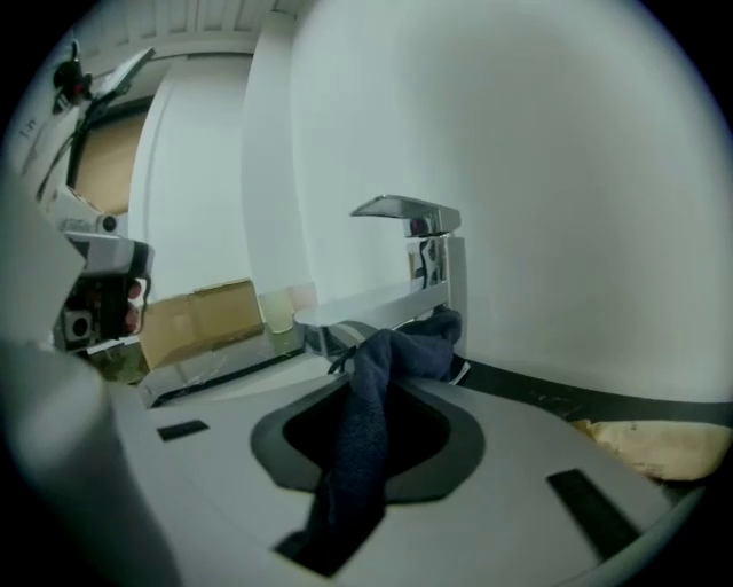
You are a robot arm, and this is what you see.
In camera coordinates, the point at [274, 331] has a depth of 392 millimeters.
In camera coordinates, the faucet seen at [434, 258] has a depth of 136 millimeters.
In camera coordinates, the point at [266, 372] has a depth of 252 millimeters.
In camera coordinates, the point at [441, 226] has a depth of 124 millimeters.
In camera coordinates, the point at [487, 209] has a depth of 157 millimeters.
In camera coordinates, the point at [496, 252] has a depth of 162 millimeters.
